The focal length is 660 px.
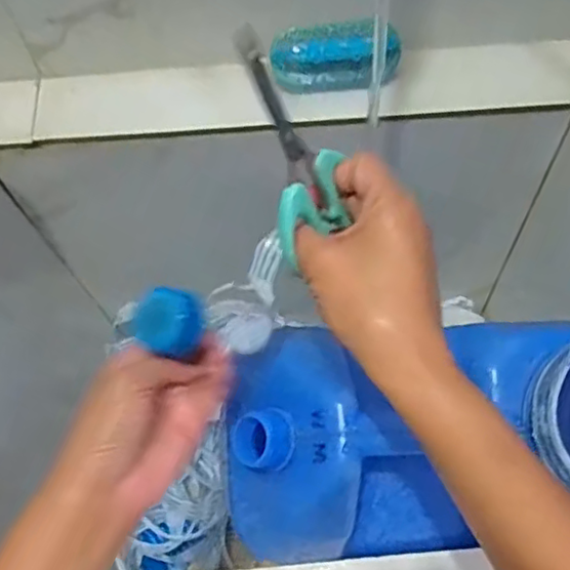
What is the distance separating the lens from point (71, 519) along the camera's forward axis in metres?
0.342

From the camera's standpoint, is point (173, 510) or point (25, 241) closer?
point (25, 241)

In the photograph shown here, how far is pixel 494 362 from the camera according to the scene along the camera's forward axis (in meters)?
0.464

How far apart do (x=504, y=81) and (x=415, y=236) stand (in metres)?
0.426

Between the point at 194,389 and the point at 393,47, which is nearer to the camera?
the point at 194,389

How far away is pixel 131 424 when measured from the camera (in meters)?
0.364

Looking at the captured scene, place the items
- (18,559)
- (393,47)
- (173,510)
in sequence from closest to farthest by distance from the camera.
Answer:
(18,559) → (393,47) → (173,510)

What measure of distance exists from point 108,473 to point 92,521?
26 millimetres

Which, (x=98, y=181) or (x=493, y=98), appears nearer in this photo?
(x=493, y=98)

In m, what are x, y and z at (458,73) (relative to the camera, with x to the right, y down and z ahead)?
(0.170, -0.204, 0.666)

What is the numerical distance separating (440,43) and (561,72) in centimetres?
12.1

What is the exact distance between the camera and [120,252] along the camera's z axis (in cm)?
77.0

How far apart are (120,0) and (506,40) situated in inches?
14.53

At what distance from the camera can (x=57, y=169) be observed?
72.4 cm

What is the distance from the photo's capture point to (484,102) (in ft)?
2.168

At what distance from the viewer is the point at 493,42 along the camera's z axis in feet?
2.200

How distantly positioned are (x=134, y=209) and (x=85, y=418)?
41.9 centimetres

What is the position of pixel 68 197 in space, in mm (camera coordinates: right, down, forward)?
(-234, -92, 743)

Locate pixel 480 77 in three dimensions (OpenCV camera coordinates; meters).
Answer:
(0.192, -0.200, 0.666)

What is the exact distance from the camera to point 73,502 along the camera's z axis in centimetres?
34.5

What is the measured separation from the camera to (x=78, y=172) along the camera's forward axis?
0.729 meters

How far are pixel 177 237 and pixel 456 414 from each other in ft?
1.722

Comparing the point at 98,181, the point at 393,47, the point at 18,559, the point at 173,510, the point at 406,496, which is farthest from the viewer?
the point at 173,510
